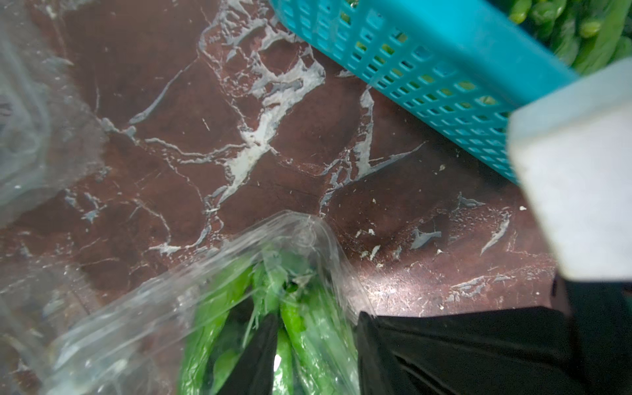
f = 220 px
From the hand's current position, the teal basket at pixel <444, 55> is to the right.
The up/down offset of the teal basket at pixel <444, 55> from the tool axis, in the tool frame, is 9 centimetres up.
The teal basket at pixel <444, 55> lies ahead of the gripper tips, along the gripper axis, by 3 centimetres.
